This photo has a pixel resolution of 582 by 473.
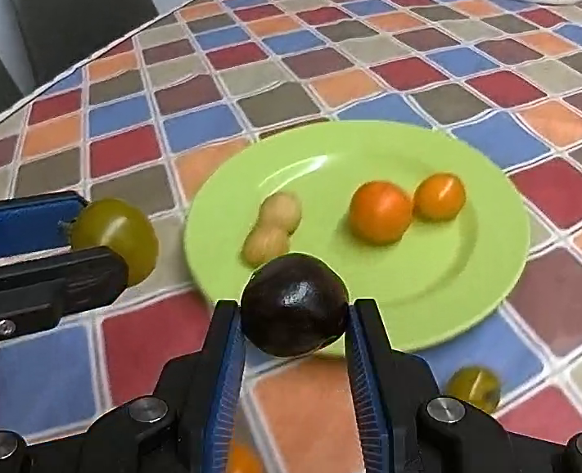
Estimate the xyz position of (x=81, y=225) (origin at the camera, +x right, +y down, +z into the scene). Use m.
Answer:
(-0.062, -0.002, 0.141)

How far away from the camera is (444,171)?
348 millimetres

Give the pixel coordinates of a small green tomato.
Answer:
[473,389]

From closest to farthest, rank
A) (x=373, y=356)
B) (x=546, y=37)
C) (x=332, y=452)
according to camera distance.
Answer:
1. (x=373, y=356)
2. (x=332, y=452)
3. (x=546, y=37)

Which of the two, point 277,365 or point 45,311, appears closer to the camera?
point 45,311

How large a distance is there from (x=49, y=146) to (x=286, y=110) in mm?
240

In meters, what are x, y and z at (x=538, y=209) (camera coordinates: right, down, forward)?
(0.176, -0.016, 0.330)

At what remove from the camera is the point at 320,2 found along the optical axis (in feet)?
2.345

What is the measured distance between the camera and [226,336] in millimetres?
105

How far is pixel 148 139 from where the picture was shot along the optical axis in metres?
0.445

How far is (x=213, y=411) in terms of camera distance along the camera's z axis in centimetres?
8.2

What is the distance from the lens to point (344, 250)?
0.315 metres

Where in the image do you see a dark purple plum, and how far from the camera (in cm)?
[294,304], 11.2 cm

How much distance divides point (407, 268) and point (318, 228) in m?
0.066

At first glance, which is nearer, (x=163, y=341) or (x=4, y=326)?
(x=4, y=326)

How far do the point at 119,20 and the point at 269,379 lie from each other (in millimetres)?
1108

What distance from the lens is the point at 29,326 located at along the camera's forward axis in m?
0.110

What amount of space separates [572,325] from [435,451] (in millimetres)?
227

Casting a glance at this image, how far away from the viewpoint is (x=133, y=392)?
253 millimetres
